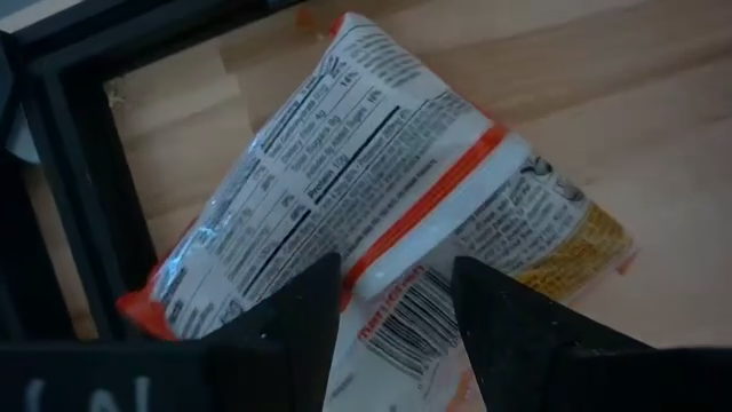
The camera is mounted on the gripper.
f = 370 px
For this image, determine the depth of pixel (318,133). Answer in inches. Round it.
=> 4 in
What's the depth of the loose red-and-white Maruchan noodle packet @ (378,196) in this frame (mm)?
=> 97 mm
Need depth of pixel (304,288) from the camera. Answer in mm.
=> 81 mm
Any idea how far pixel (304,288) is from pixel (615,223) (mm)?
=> 85 mm
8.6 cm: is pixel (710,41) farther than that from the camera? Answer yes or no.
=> Yes
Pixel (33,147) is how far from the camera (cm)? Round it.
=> 14 cm
